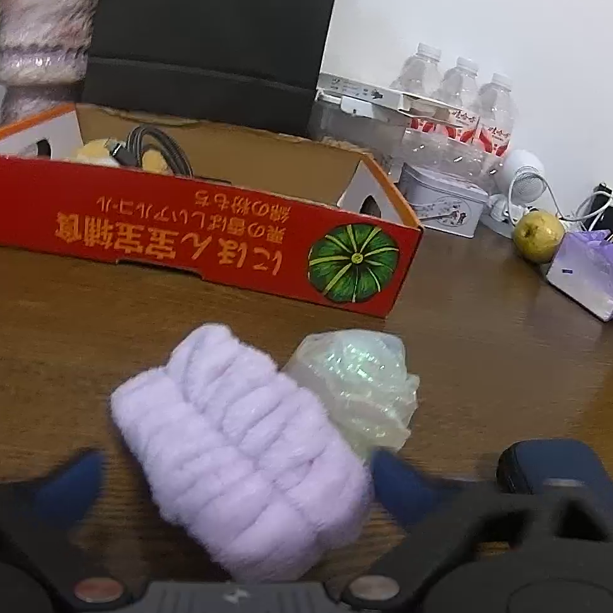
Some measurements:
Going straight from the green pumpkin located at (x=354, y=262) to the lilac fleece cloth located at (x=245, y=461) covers 197 mm.
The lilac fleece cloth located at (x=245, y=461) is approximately 59 mm in width.
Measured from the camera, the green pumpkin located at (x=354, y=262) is 295 mm away.
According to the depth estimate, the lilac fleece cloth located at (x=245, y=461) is 132 mm from the camera.
